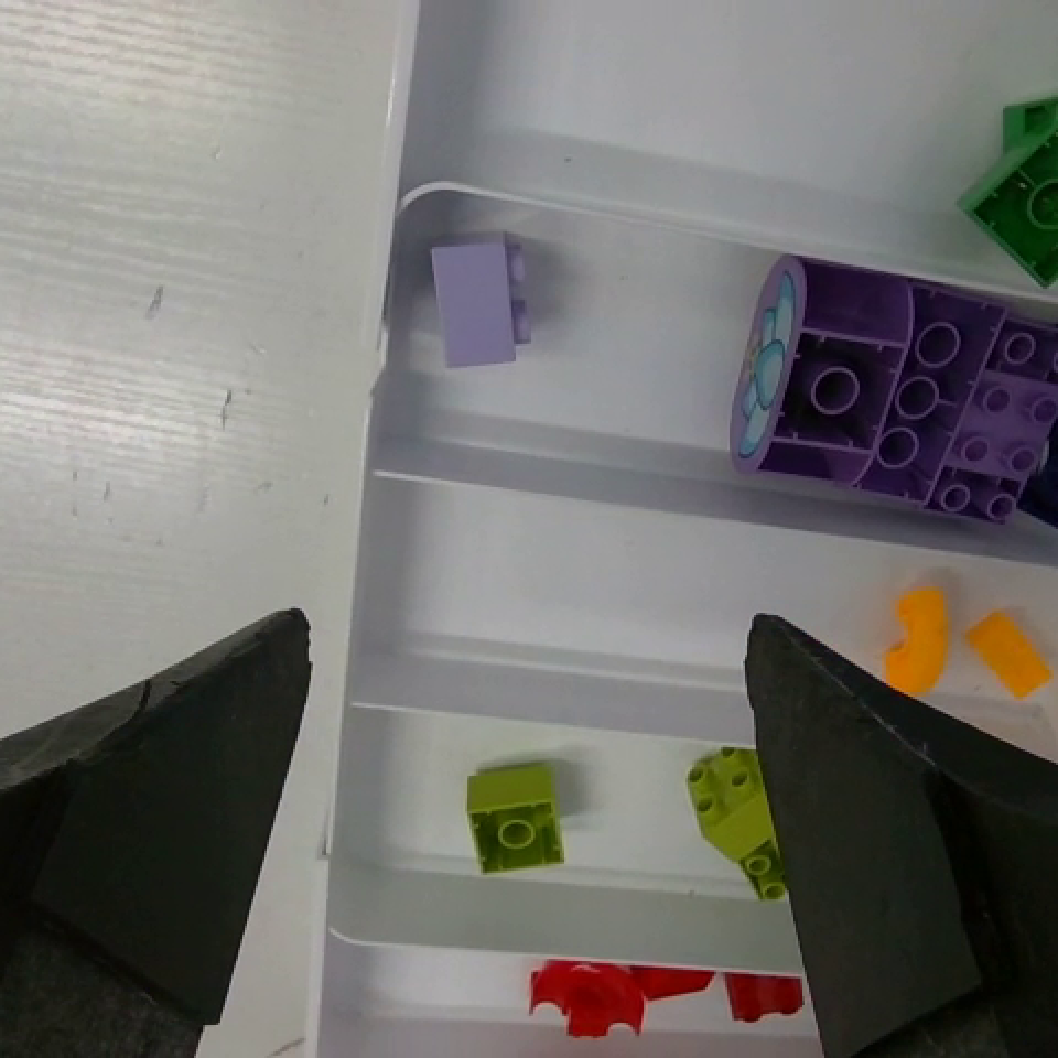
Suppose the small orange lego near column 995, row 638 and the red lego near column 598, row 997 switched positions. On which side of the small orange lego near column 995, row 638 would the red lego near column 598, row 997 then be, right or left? right
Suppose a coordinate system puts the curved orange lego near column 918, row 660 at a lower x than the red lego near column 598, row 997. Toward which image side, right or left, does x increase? left
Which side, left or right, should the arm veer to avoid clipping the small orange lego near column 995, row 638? left
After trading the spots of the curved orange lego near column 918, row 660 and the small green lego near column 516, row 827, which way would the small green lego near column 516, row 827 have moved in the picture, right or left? right
